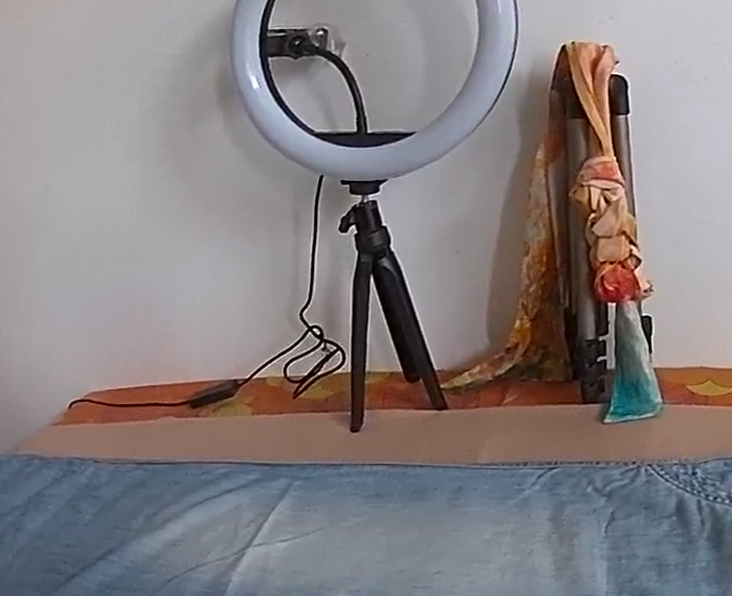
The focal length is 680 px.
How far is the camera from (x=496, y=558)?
42.5 centimetres

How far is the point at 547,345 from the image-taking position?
644 mm

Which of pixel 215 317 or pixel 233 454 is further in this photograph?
pixel 215 317

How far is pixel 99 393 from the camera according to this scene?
2.933 feet

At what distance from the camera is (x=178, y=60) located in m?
0.691

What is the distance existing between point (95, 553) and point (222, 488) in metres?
0.130

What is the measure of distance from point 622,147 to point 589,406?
0.234 meters

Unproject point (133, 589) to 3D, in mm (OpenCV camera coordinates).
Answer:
(-192, 209, 475)

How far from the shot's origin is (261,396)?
76.1 centimetres

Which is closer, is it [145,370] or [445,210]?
[445,210]

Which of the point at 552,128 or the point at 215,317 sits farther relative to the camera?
the point at 215,317

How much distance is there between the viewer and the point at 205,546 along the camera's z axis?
507 mm

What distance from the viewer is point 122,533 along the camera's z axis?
0.552 meters

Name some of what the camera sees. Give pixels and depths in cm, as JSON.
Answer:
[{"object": "tripod", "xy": [366, 244], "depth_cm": 60.5}, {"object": "scarf", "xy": [601, 253], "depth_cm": 52.3}]

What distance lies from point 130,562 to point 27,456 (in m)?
0.297

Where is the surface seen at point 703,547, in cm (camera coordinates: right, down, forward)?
(21.4, 16.0, 37.9)

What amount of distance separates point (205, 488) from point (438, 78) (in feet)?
1.383

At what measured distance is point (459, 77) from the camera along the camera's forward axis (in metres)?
0.609
